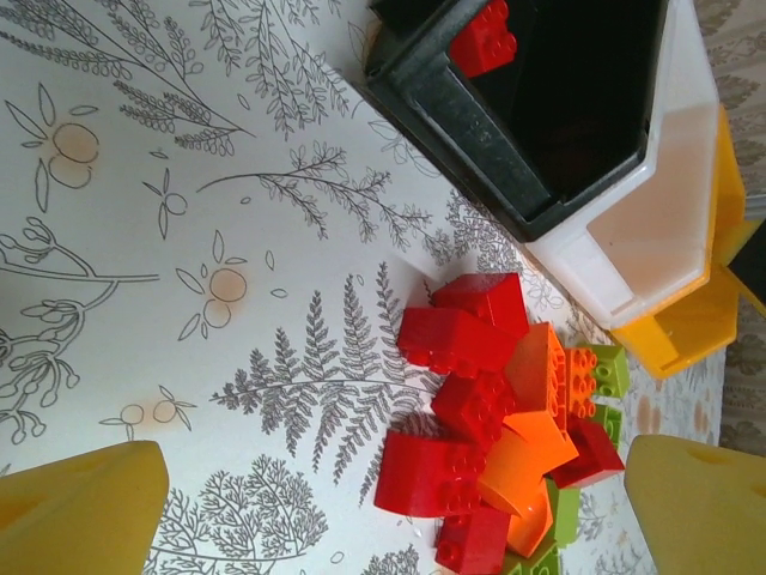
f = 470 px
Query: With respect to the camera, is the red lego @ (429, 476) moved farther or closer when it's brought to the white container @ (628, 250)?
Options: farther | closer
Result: farther
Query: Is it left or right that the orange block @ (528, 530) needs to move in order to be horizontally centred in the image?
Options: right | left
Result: left
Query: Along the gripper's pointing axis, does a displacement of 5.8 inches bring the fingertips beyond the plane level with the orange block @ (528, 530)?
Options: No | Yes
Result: Yes
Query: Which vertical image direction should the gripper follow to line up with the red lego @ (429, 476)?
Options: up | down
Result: down
